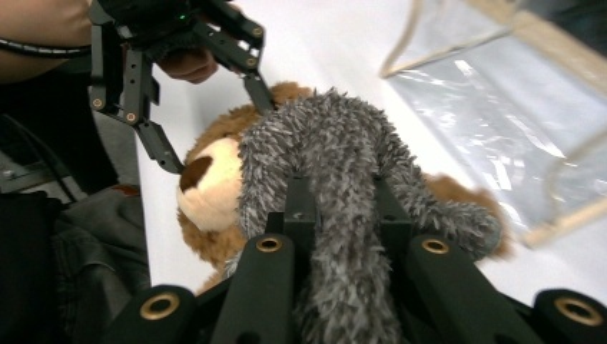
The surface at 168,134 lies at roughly 14.1 in from the camera.
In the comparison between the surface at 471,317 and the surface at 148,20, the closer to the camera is the surface at 471,317.
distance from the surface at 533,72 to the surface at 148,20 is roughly 16.6 in
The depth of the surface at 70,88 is 15.8 in.
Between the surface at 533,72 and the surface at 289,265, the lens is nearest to the surface at 289,265.
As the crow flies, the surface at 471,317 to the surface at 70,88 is 19.6 in.
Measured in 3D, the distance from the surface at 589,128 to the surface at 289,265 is 15.7 in.
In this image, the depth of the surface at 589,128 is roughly 12.6 in.
